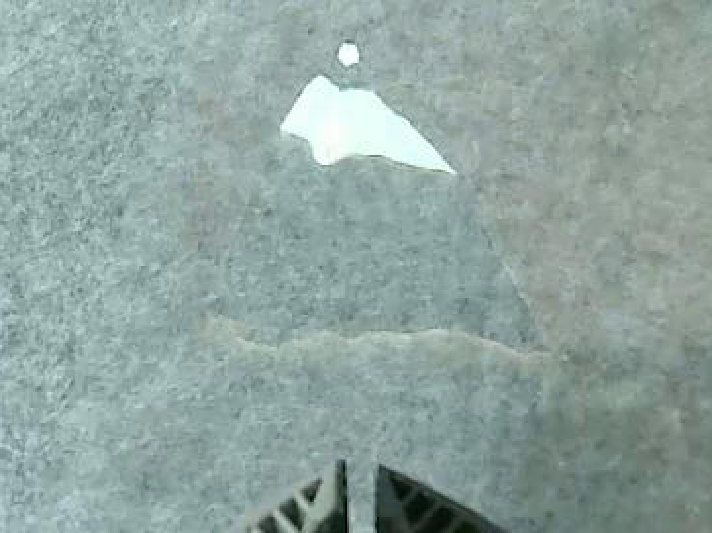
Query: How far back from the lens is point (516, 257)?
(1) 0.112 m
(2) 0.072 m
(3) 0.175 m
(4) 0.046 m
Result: 3
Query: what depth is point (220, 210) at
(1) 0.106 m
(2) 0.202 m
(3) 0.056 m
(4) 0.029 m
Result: 2
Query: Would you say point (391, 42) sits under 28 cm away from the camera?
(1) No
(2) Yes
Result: 2
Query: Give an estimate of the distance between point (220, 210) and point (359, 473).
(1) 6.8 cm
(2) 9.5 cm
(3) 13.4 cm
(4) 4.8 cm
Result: 1
